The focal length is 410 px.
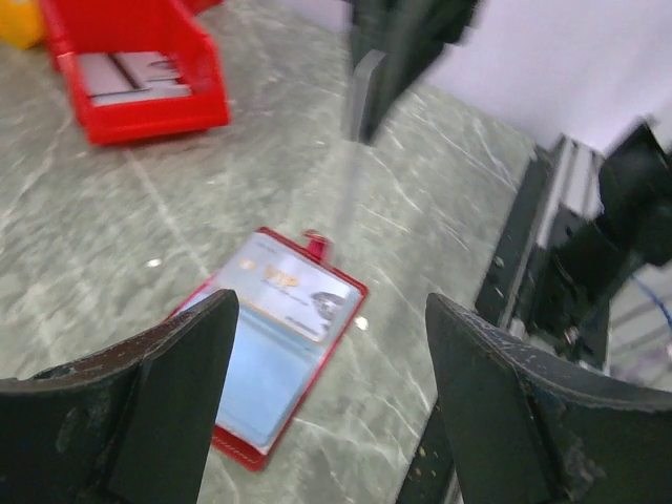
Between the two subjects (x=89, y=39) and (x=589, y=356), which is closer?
(x=589, y=356)

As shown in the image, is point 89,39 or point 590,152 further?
point 590,152

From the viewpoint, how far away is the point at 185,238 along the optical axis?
1.048ft

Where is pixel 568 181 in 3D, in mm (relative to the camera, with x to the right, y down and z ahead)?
(300, -95, 524)

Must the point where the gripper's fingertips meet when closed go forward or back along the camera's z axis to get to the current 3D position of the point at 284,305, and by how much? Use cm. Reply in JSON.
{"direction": "forward", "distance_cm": 14.0}

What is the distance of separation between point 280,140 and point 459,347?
35.7cm

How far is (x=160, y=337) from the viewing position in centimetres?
10.0

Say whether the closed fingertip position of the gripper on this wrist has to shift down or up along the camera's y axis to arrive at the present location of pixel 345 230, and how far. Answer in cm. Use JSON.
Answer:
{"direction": "up", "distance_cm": 4.0}

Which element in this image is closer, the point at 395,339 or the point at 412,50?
the point at 412,50

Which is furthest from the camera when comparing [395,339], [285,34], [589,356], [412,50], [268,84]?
[285,34]

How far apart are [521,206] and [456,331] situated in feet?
1.341

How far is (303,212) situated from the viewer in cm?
37.0

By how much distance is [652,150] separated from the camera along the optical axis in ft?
0.994

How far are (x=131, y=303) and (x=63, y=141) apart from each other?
0.179 meters

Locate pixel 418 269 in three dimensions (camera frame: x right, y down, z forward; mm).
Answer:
(73, 13, 362)

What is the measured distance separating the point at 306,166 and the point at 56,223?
0.716ft

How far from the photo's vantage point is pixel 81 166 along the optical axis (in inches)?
13.31

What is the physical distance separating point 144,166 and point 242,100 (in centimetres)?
15.1

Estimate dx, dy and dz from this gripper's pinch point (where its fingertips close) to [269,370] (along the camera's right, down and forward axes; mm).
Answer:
(-43, 54, 111)

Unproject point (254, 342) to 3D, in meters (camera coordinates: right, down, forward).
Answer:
(-0.053, 0.058, 0.269)

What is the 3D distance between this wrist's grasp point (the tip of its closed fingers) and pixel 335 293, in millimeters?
156

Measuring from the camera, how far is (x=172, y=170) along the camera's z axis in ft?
1.185

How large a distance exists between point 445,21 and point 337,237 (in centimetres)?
20.0

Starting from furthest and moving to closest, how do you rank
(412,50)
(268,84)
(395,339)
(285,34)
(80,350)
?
1. (285,34)
2. (268,84)
3. (395,339)
4. (80,350)
5. (412,50)

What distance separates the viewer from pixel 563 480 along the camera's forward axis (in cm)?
6.4

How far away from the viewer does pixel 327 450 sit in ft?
0.817

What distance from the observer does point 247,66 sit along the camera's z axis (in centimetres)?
50.2
